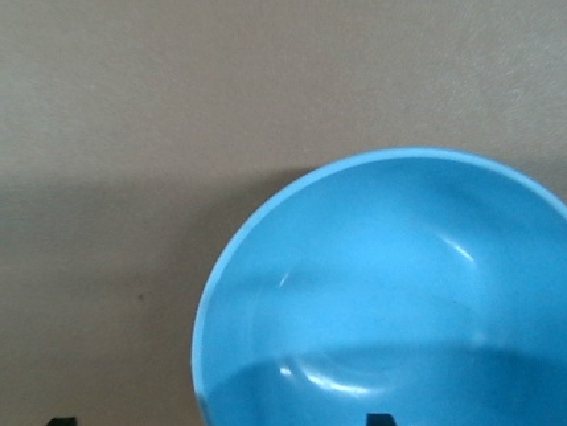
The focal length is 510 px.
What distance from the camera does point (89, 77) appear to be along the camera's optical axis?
207 millimetres

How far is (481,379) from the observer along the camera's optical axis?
0.205 meters

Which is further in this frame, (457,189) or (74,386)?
(74,386)

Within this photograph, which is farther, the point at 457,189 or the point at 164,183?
the point at 164,183

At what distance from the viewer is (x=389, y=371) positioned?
21.3 centimetres

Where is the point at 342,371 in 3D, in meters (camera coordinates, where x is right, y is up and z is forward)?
(0.025, -0.066, 0.212)

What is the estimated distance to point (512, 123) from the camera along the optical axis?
0.212m

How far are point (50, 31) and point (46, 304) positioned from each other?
11.5cm

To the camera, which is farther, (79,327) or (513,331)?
(79,327)

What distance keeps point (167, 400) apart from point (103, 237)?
0.078 metres

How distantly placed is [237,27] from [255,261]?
0.093 metres

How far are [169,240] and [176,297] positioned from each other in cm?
2.5

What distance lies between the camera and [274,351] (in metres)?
0.202

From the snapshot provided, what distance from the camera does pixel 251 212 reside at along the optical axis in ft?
0.704

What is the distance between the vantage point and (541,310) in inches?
7.33

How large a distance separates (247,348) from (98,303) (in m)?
0.073

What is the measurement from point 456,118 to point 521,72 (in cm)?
3.0

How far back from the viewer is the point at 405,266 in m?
0.208

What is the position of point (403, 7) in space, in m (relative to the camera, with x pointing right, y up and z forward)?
(0.047, 0.080, 0.205)

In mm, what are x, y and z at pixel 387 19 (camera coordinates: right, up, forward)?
(41, 76, 206)

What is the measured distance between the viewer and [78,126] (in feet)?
0.685
